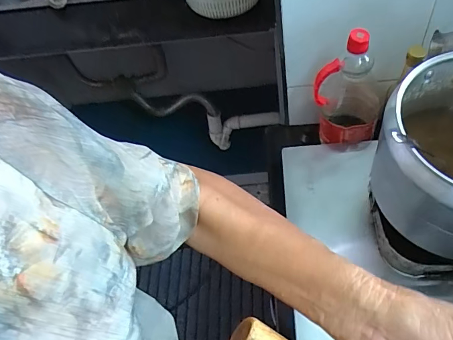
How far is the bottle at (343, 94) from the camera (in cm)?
69.1
